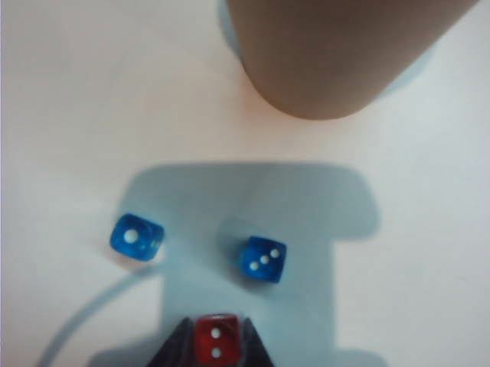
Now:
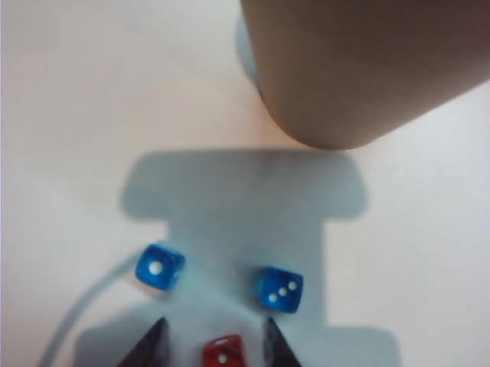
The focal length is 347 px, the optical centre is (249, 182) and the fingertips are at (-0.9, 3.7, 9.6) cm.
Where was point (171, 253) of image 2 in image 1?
[148, 223]
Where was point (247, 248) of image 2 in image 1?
[229, 220]
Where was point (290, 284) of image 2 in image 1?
[272, 251]
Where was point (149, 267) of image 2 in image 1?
[124, 236]
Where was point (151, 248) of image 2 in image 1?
[126, 216]
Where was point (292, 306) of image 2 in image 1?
[274, 276]
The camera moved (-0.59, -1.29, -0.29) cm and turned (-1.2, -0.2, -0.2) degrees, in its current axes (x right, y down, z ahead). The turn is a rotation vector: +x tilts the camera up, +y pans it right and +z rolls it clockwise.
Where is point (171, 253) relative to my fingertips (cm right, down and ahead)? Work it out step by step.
Match in image 1: (148, 223)
Lens distortion: small
Corrected for the turn = (148, 223) rotated by (1.2, 0.2, 0.2) degrees = (149, 215)
Shift in y = 215 - 253 = -38 px
Pixels from centre = 215 - 182 = 33 px
Depth = (focal length * move down - pixels from centre * move ahead) / shift = (347 * (-1.29) - 33 * (-0.29)) / (-38) = (-447.63 - (-9.57)) / (-38) = -438.06 / (-38) = 11.5 cm
Right of the camera = (x - centre x) * depth / focal length = (171 - 249) * 11.5 / 347 = -2.6 cm
Down from the camera = (y - centre y) * depth / focal length = (253 - 182) * 11.5 / 347 = 2.4 cm
Offset = (right, down, depth) - fingertips = (-2.6, 2.4, 11.5) - (-0.9, 3.7, 9.6) = (-1.7, -1.3, 1.9) cm
Between the fingers? no
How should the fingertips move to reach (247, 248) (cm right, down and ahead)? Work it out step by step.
Match in image 1: (229, 220)
Lens distortion: small
Corrected for the turn = (229, 220) rotated by (1.2, 0.2, 0.2) degrees = (230, 213)
Shift in y = 213 - 248 = -35 px
Pixels from centre = 213 - 182 = 31 px
Depth = (focal length * move down - pixels from centre * move ahead) / shift = (347 * (-1.29) - 31 * (-0.29)) / (-35) = (-447.63 - (-8.99)) / (-35) = -438.64 / (-35) = 12.5 cm
Right of the camera = (x - centre x) * depth / focal length = (247 - 249) * 12.5 / 347 = -0.1 cm
Down from the camera = (y - centre y) * depth / focal length = (248 - 182) * 12.5 / 347 = 2.4 cm
Offset = (right, down, depth) - fingertips = (-0.1, 2.4, 12.5) - (-0.9, 3.7, 9.6) = (0.8, -1.3, 2.9) cm
Between the fingers? no
